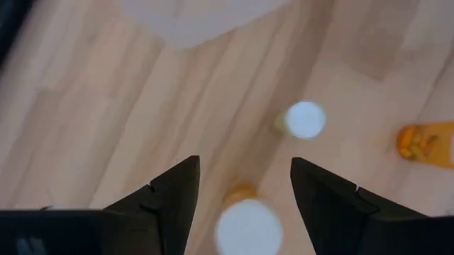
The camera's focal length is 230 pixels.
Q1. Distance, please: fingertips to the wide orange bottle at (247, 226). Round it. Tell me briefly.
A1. The wide orange bottle at (247, 226) sits 0.06 m from the gripper's fingertips.

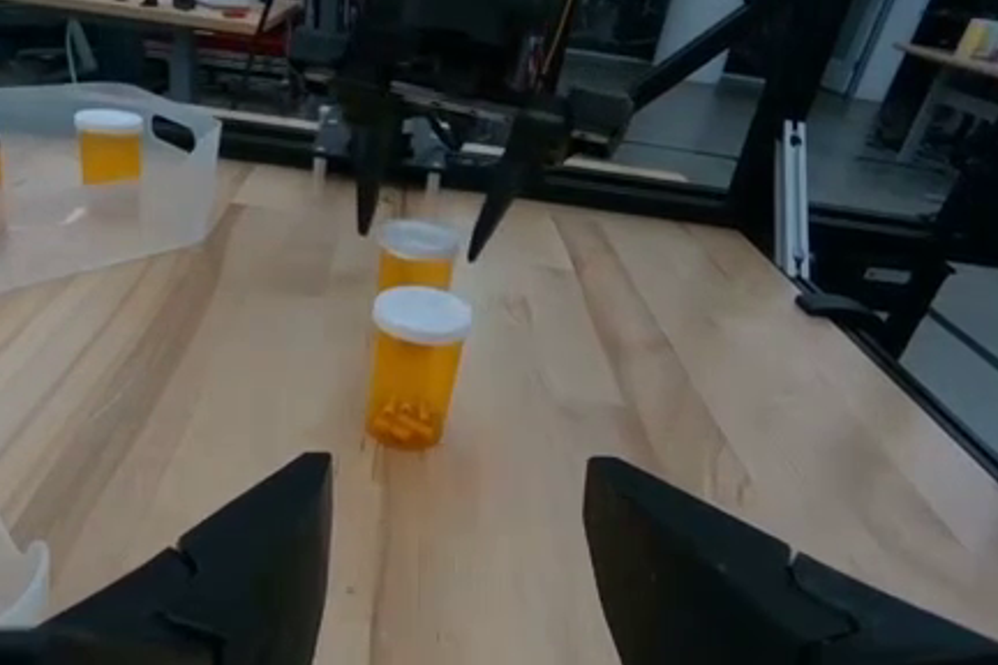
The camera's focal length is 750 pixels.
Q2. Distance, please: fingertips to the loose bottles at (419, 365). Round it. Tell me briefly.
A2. The loose bottles at (419, 365) sits 0.23 m from the gripper's fingertips.

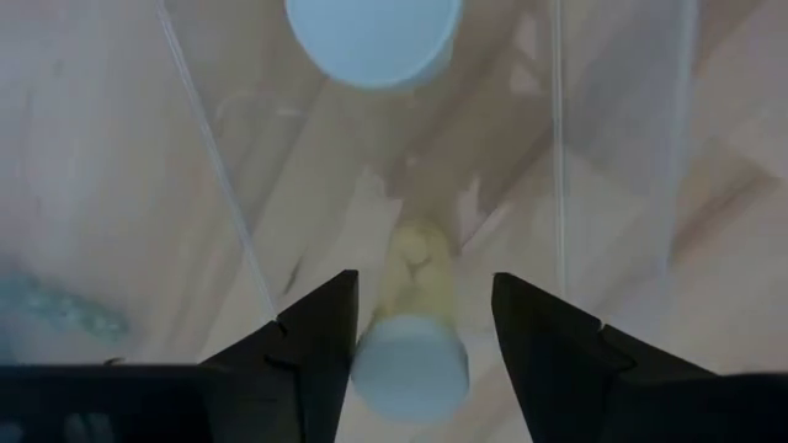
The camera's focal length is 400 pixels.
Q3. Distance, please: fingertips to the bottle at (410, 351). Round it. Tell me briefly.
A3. The bottle at (410, 351) sits 0.03 m from the gripper's fingertips.

